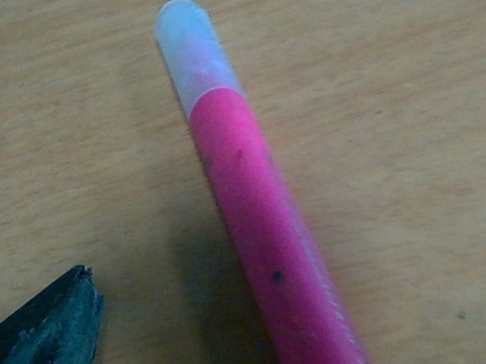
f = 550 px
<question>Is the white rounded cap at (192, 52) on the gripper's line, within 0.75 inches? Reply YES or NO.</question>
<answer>NO</answer>
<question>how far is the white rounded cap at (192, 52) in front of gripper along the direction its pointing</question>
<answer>0.053 meters</answer>
